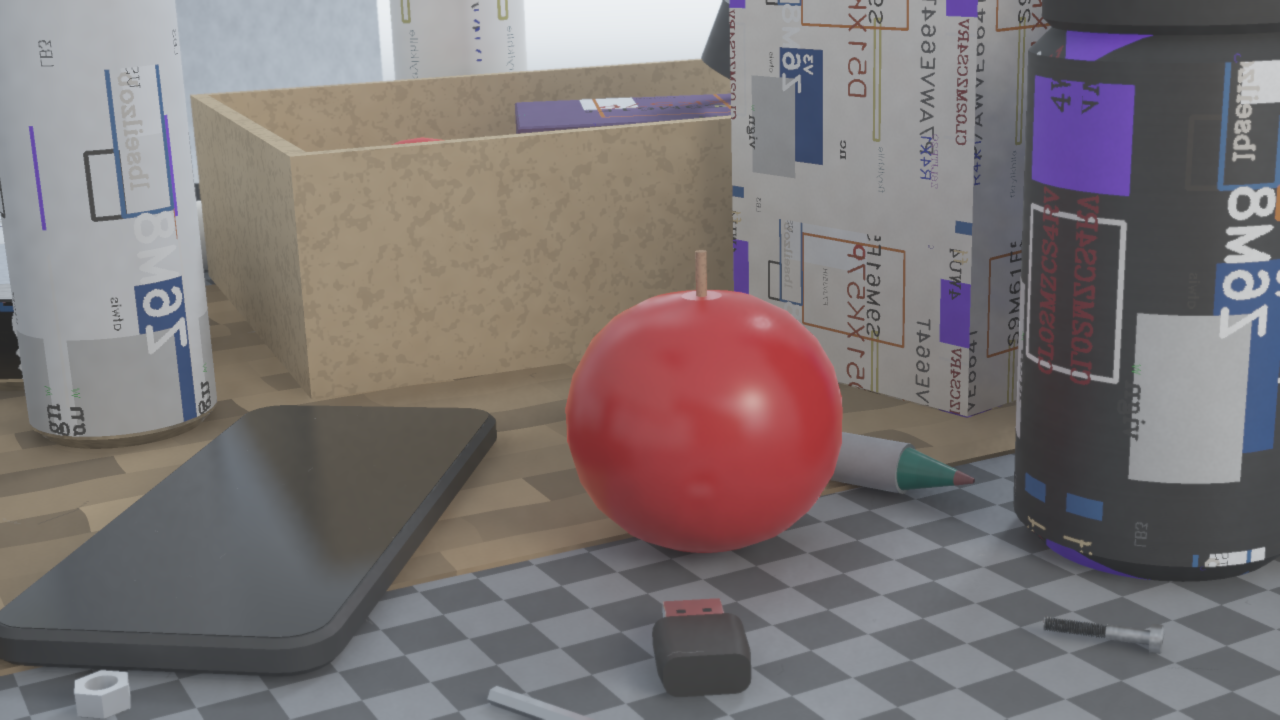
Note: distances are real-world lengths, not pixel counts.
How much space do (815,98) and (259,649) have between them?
24.8 cm

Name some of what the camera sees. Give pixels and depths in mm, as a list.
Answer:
- bolt [1110,632]: 321 mm
- phone [254,545]: 363 mm

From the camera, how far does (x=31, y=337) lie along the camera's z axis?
45.2 centimetres

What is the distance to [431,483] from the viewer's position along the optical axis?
1.307 ft

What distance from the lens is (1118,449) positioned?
13.48 inches

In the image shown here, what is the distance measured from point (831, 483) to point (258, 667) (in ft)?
0.523

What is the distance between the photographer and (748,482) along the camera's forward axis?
344 millimetres

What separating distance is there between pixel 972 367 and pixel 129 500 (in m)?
0.231

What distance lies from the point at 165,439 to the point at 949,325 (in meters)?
0.226

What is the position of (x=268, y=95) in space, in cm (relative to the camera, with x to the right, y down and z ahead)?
(-15.2, -10.8, 66.3)

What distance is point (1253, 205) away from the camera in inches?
12.74

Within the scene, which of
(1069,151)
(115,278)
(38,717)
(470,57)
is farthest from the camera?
(470,57)

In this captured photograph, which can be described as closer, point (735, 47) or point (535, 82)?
point (735, 47)

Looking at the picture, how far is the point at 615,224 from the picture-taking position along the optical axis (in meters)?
0.526

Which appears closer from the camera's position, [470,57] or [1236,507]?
[1236,507]

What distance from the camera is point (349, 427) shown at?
444mm

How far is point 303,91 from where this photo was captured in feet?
2.193

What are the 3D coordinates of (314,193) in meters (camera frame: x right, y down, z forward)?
(-0.097, -0.050, 0.485)
